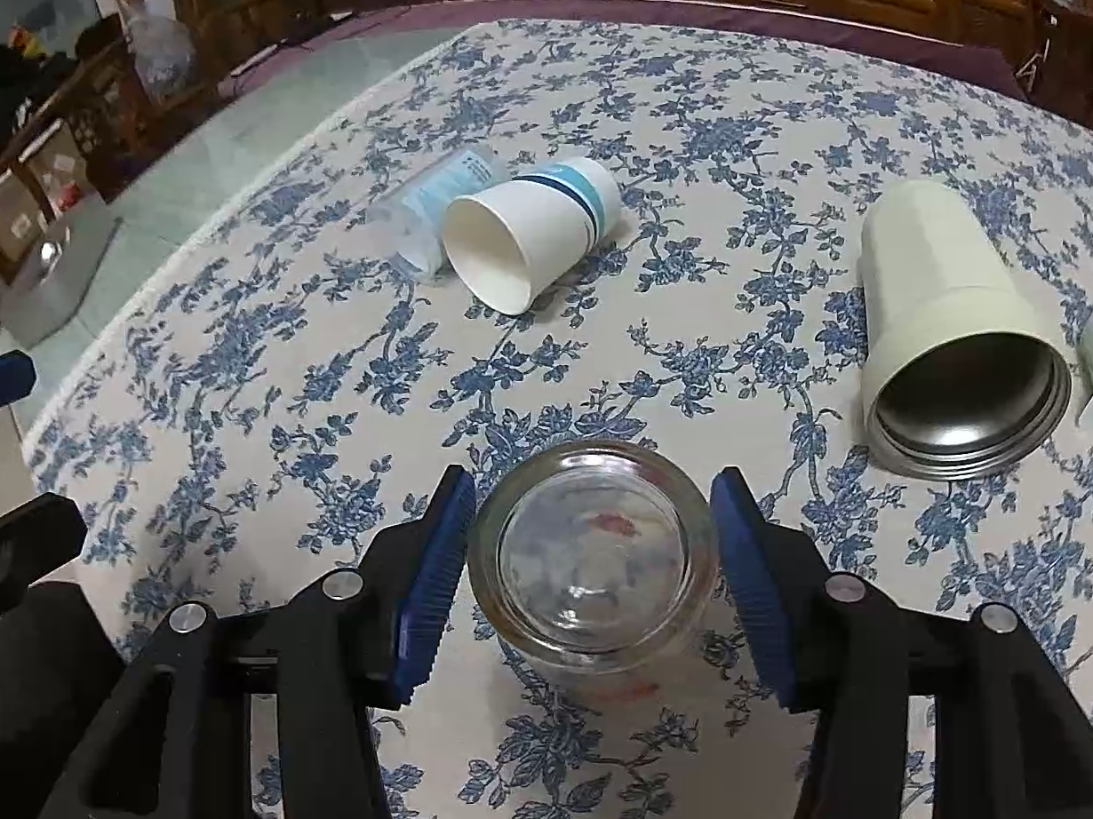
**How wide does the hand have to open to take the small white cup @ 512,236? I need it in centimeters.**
Edge to edge, the small white cup @ 512,236 spans 5.7 cm.

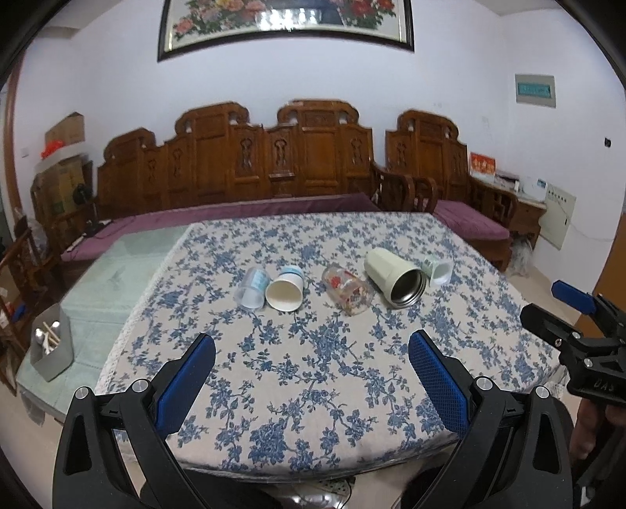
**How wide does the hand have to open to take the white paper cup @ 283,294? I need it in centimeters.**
Edge to edge, the white paper cup @ 283,294 spans 7.0 cm.

